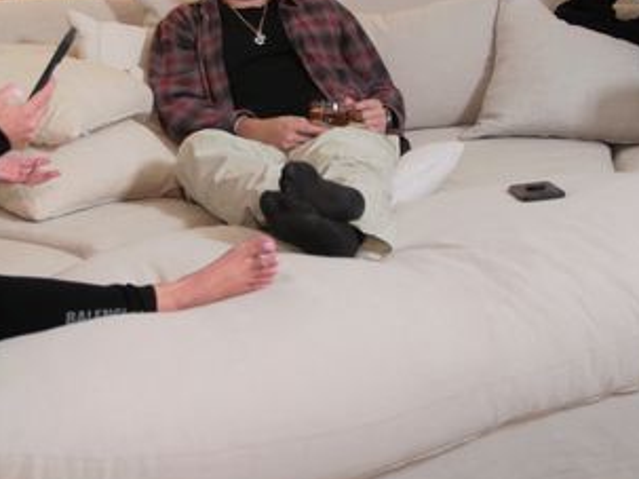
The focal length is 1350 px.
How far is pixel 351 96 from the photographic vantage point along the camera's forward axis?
3243mm

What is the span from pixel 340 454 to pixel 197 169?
2.95 feet

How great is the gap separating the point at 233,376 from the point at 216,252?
0.47 m

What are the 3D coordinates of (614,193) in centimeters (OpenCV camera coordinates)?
(55, -9, 255)

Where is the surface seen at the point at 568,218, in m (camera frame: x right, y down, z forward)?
(0.44, -0.04, 2.42)

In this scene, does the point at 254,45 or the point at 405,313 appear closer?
the point at 405,313

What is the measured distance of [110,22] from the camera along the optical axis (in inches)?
132

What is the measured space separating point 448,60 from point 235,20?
58cm

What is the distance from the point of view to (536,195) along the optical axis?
8.83 feet

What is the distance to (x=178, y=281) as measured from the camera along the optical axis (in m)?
2.09

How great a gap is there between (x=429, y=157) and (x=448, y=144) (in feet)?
0.24

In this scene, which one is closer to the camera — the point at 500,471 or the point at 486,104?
the point at 500,471

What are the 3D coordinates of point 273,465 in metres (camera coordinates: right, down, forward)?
(-0.06, 0.31, 1.84)

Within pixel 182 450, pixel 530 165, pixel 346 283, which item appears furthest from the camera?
pixel 530 165

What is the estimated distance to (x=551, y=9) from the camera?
3716 mm

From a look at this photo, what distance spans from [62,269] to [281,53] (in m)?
1.11

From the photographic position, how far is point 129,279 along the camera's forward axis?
7.19 feet

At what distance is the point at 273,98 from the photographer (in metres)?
3.26

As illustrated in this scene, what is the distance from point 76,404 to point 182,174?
0.98 m

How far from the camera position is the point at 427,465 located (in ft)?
6.69

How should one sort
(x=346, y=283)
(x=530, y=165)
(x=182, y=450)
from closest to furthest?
(x=182, y=450)
(x=346, y=283)
(x=530, y=165)

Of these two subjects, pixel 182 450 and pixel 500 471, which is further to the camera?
pixel 500 471

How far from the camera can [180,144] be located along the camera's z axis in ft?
9.77
